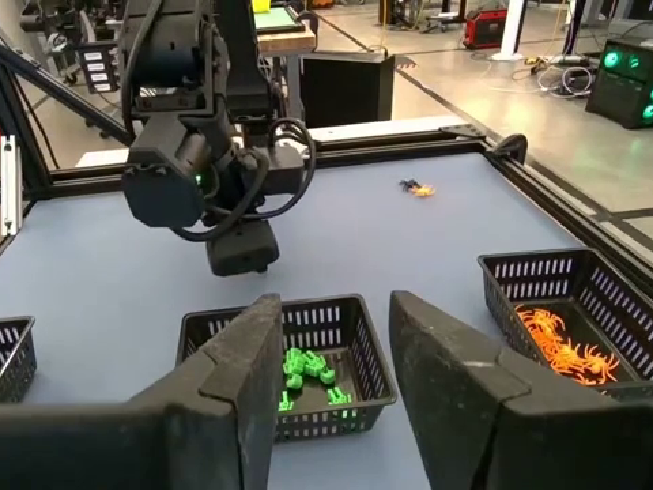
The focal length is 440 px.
Between pixel (347, 464) and the table at pixel (361, 245), how much farther out is the latter, in cm?
22.9cm

Report the depth value at pixel (378, 21). Give it in cm.
537.3cm

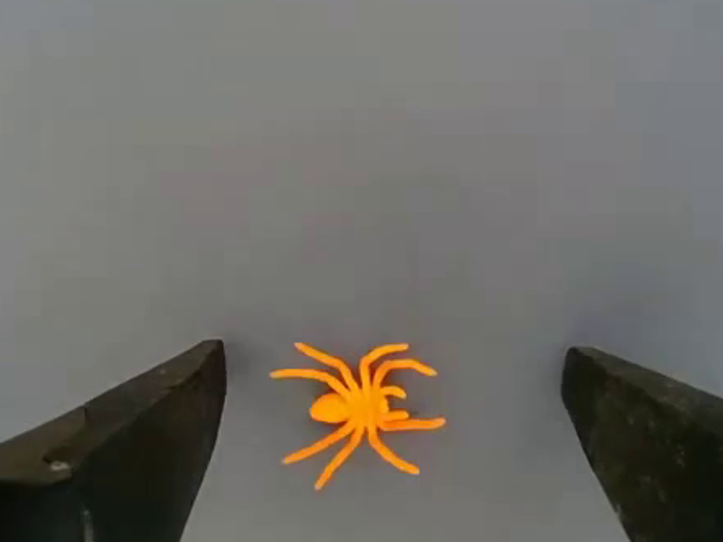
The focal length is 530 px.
Report the depth value at the orange spider at pixel (358, 410). Give it in cm.
11.8cm

